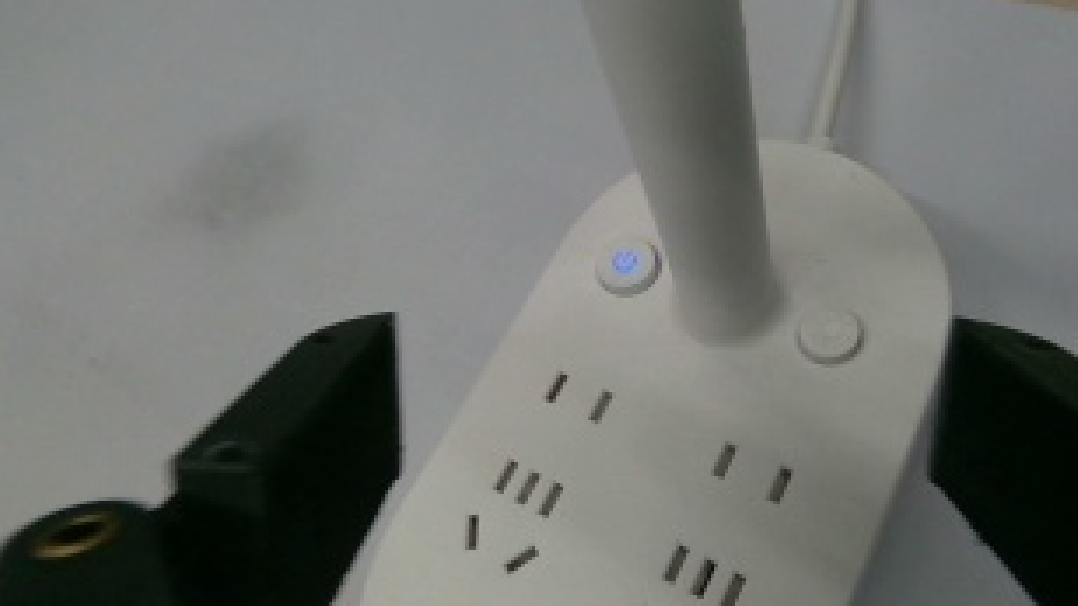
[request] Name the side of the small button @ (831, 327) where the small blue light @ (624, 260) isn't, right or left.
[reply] right
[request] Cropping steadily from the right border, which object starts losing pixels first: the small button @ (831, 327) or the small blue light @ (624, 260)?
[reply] the small button
